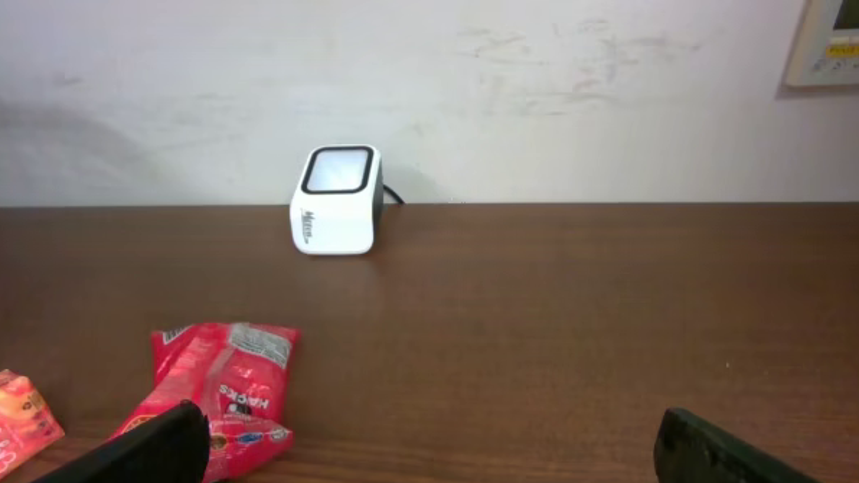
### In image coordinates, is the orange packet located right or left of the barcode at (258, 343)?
left

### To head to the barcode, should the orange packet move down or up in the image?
up

